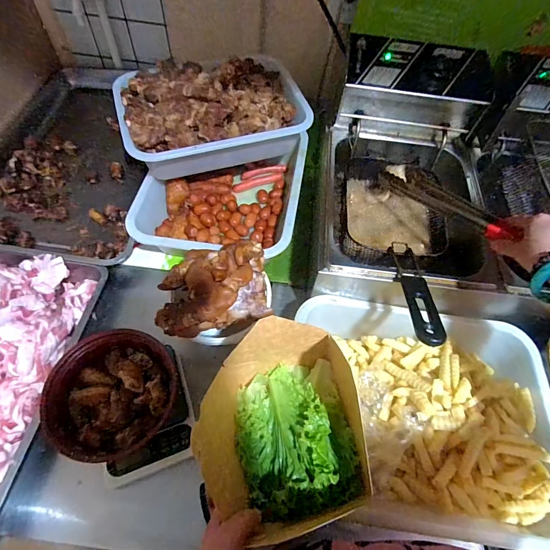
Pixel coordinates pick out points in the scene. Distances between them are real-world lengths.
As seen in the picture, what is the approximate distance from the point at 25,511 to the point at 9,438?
0.11 meters

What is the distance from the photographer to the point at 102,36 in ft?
2.94

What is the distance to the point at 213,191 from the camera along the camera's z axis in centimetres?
77.9

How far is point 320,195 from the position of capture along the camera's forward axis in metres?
0.69

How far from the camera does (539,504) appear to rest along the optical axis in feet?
1.49

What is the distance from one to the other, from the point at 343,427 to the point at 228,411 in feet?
0.46

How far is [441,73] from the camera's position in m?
0.65

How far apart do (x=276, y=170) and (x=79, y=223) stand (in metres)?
0.45

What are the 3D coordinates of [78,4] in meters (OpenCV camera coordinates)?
(-0.471, -0.648, 0.834)

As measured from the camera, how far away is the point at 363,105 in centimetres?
65.9

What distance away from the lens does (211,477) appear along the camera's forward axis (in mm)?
348

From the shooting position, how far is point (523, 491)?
465mm

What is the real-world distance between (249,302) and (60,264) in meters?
0.36

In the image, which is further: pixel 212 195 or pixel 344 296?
pixel 212 195

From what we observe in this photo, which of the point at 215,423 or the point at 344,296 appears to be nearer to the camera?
the point at 215,423

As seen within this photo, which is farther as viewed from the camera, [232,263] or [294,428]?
[232,263]

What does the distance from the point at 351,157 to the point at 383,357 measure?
39.5 centimetres

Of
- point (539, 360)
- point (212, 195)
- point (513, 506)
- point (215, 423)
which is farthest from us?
point (212, 195)

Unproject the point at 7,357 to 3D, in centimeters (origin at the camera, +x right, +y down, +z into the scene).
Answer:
(-39.8, 12.3, 51.6)

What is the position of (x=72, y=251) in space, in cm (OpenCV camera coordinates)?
(-38.4, -4.5, 65.9)

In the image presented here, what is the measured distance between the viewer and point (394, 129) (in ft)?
2.28

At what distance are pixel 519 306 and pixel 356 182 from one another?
370 millimetres

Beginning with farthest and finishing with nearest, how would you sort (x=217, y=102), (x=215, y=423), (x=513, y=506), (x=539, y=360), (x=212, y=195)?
(x=212, y=195) > (x=217, y=102) > (x=539, y=360) > (x=513, y=506) > (x=215, y=423)
